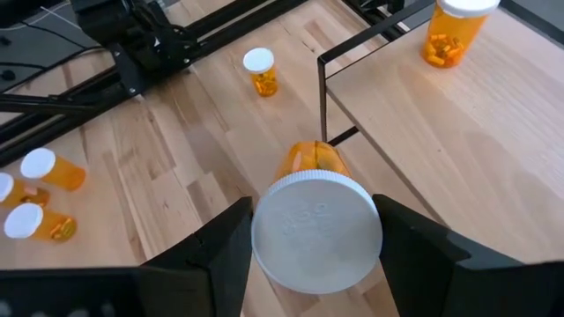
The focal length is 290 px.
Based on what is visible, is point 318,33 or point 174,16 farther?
point 174,16

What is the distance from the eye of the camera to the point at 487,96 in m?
0.250

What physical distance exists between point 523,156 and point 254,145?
1.040 ft

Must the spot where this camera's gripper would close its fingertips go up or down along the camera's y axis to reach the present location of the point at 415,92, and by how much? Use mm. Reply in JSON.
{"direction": "up", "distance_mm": 80}

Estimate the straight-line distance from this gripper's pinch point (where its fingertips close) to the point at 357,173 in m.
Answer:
0.297

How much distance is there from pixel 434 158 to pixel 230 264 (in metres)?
0.213

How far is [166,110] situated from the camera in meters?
0.486

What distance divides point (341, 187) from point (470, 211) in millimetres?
175

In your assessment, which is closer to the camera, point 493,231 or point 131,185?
point 493,231

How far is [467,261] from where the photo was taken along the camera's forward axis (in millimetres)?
60

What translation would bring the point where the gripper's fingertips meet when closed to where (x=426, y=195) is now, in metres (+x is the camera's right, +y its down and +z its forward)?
(0.098, 0.011, 0.116)

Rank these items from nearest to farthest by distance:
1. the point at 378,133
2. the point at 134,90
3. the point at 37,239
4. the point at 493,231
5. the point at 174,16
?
1. the point at 493,231
2. the point at 378,133
3. the point at 37,239
4. the point at 134,90
5. the point at 174,16

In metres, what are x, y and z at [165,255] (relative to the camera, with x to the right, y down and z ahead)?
(-0.027, 0.021, 0.063)

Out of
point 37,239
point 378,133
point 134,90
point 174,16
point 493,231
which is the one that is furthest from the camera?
point 174,16

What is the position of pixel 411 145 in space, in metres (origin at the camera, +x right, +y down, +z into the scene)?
(0.105, -0.011, 0.243)

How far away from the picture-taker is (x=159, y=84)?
1.679 feet

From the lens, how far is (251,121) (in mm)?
453

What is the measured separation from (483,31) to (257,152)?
303mm

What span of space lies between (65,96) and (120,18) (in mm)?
182

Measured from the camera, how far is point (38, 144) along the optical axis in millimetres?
488

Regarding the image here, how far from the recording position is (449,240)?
0.070m

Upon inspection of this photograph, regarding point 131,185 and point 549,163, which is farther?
point 131,185

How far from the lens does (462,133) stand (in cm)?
24.0

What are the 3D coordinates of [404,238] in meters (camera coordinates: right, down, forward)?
(0.032, 0.022, 0.078)

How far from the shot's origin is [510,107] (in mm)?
243

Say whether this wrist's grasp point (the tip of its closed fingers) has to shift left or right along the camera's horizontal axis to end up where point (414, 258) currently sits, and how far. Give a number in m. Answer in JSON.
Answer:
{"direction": "right", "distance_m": 0.022}

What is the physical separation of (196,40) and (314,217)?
52.3 cm
